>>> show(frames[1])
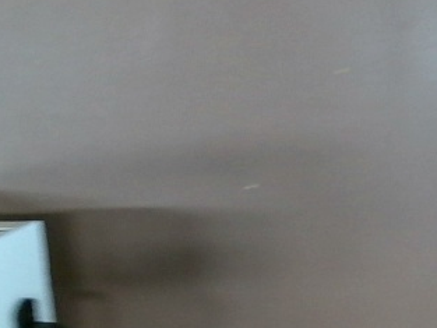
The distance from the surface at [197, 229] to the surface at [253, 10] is 0.212 metres.
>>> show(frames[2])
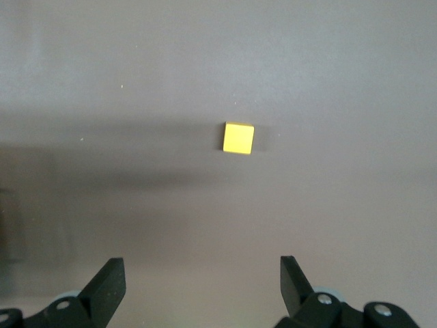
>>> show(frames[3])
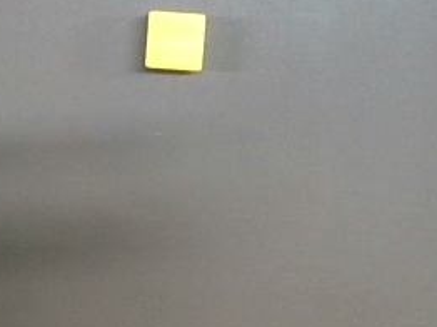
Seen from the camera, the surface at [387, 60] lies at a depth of 0.617 metres.
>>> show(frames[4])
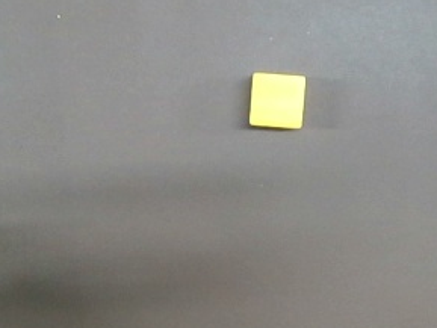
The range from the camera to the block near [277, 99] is 0.556 metres.
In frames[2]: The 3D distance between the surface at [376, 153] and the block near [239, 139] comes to 0.283 metres.
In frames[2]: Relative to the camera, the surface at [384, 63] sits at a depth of 0.478 metres.
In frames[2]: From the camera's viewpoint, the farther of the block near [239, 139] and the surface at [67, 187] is the surface at [67, 187].
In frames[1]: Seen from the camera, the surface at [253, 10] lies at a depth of 0.496 metres.
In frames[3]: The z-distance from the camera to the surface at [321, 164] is 0.632 metres.
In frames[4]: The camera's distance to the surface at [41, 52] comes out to 0.619 metres.
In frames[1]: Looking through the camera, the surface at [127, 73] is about 0.533 metres away.
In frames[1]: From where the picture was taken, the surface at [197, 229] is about 0.533 metres away.
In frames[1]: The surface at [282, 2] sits 0.489 metres from the camera.
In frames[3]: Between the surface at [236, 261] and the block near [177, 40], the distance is 0.227 metres.
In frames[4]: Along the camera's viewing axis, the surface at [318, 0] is 0.582 metres out.
